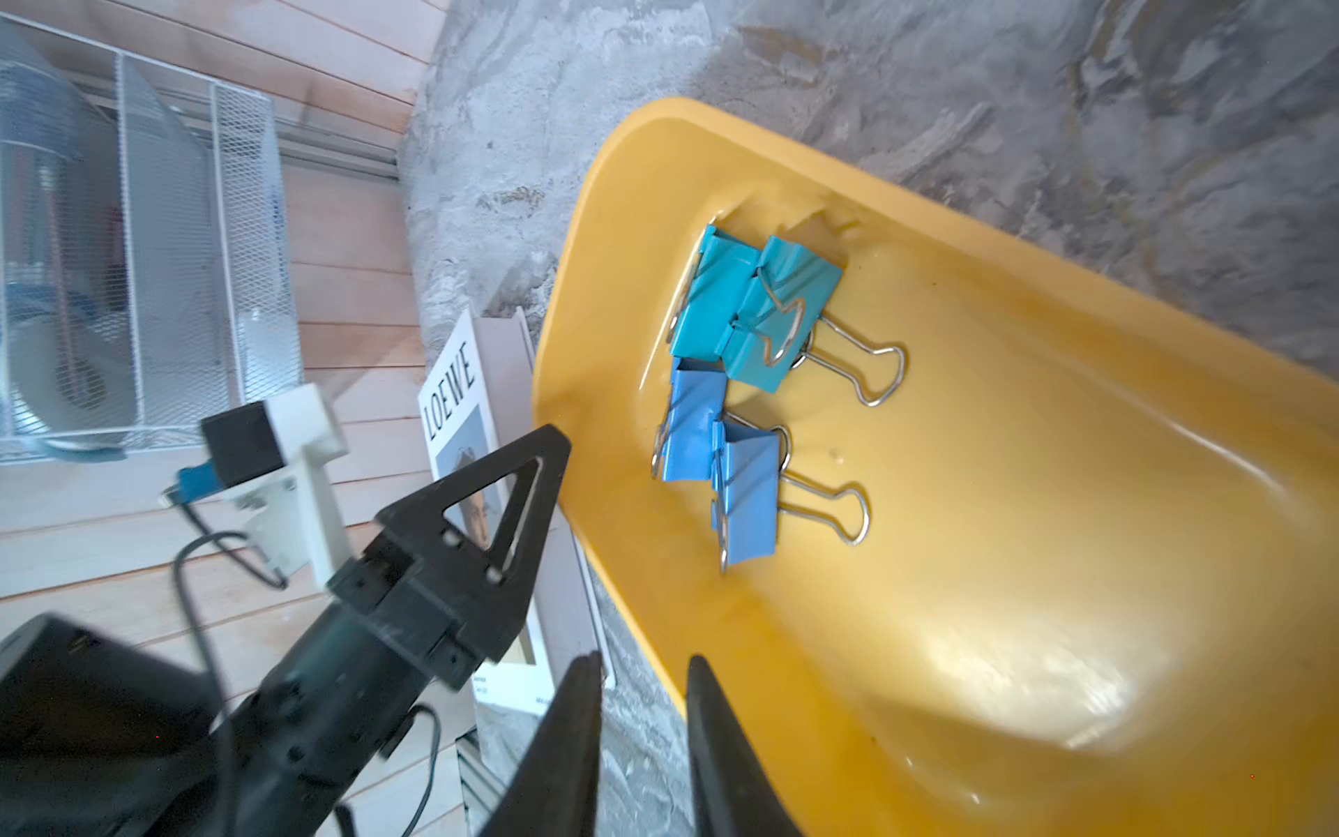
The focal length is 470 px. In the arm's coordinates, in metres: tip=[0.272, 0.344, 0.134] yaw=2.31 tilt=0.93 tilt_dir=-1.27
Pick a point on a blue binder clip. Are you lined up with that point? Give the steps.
Blue binder clip: pixel (681, 455)
Spot straight below the gripper: (897, 539)
Offset right in the picture ~ -0.088 m
Offset up in the picture ~ 0.018 m
Picture right, in the arm's axes = (cos(yaw), sin(yaw)) = (cos(2.31), sin(2.31)) = (-0.674, 0.739)
Picture up, in the arm's axes = (-sin(yaw), cos(yaw)) = (-0.739, -0.674)
Move = offset right * picture right + offset up * picture up = -0.088 * (-0.674, 0.739) + 0.018 * (-0.739, -0.674) = (0.046, -0.077) m
New position = tip + move = (0.272, 0.344) + (0.046, -0.077) = (0.318, 0.267) m
Distance to move = sqrt(0.046**2 + (-0.077)**2) = 0.090 m
Lined up (within 0.02 m)? 0.090 >= 0.02, so no
